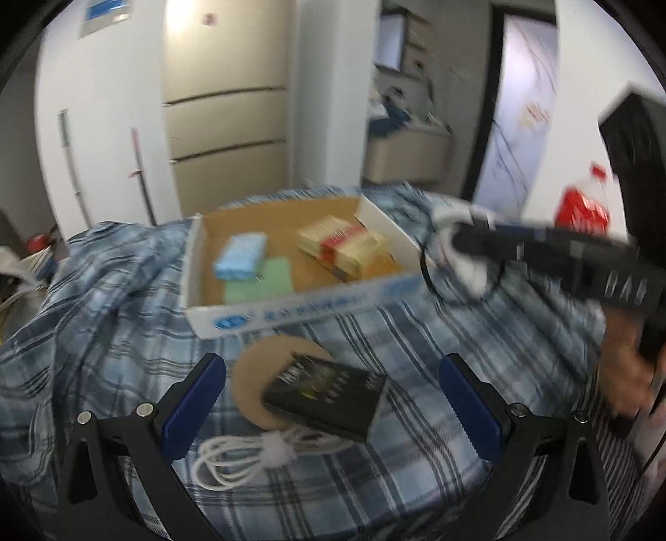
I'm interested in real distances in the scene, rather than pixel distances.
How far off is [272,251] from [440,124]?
1928mm

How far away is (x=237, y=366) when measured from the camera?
0.565ft

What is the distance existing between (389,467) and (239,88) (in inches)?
45.40

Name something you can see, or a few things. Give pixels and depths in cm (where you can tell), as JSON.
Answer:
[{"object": "blue pack", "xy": [241, 254], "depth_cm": 25.6}, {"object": "green pack", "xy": [262, 281], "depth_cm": 25.9}, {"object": "round cork coaster", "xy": [254, 374], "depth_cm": 16.9}, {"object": "pouch", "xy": [475, 276], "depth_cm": 12.7}, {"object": "coiled white cable", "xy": [246, 453]}, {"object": "black box", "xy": [328, 395], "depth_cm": 12.8}]

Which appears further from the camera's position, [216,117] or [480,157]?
[480,157]

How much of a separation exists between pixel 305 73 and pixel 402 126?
2.166 feet

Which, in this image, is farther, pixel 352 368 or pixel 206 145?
pixel 206 145

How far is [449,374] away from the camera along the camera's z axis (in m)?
0.095

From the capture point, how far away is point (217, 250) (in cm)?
30.3

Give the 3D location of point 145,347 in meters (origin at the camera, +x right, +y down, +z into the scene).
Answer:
(-0.172, 0.062, 0.183)

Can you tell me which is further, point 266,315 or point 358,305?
point 358,305

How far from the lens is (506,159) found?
141.9 cm

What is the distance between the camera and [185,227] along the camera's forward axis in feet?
1.107

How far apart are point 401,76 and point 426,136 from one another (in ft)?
2.137

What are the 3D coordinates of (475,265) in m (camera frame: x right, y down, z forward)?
(0.080, -0.008, 0.128)

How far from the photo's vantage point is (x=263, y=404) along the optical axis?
0.427 ft

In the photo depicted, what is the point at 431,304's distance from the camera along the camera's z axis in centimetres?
26.1

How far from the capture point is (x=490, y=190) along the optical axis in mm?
1645
